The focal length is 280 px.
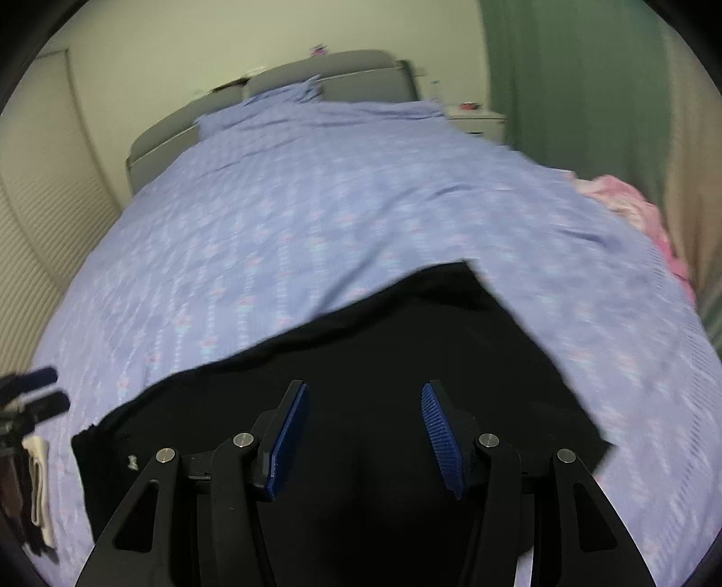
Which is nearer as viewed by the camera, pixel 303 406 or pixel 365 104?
pixel 303 406

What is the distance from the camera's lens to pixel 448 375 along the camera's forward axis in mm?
221

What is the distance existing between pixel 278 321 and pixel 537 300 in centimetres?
28.3

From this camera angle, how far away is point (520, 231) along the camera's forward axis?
33.4 centimetres

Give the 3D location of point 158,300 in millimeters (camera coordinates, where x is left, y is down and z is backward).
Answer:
(330, -17, -359)

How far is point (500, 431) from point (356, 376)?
12.7 cm

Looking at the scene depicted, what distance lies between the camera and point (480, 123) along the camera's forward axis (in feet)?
4.121

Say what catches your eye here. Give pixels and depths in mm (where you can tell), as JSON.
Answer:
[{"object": "pants", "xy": [384, 339], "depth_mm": 251}, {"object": "lilac flowered cover", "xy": [315, 203], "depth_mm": 444}, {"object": "pink cloth", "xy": [632, 208]}]

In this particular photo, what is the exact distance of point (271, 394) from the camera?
22.7 centimetres

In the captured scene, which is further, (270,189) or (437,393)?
(270,189)

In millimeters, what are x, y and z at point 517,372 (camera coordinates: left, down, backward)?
(-131, 52, -211)

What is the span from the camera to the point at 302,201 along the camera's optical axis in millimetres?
461

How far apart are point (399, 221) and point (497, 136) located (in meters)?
1.519

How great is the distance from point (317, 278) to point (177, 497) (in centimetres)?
29.4

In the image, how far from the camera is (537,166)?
0.472m

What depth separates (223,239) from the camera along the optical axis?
42.9cm

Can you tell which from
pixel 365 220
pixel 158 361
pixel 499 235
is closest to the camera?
pixel 158 361

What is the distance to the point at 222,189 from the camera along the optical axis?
615 mm
